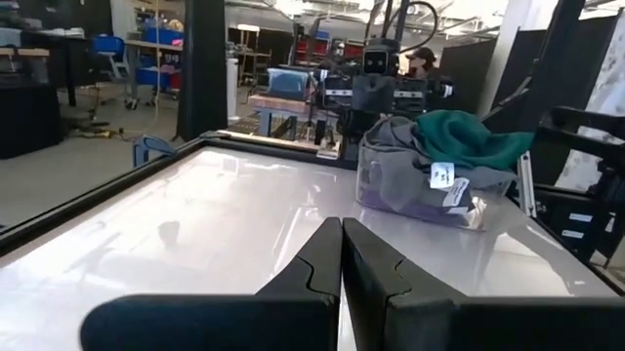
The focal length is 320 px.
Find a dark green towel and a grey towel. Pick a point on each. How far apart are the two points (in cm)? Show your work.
Dark green towel: at (459, 141), depth ≈ 49.8 cm
Grey towel: at (394, 161), depth ≈ 50.6 cm
Difference across the image ≈ 10.6 cm
Depth difference = 50.6 − 49.8 = 0.8 cm
Distance = √(difference across the image² + depth difference²) = √(10.6² + 0.8²) = 10.6 cm
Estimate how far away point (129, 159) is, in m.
2.951
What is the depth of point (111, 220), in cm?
43.6
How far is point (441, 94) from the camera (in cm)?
164.1
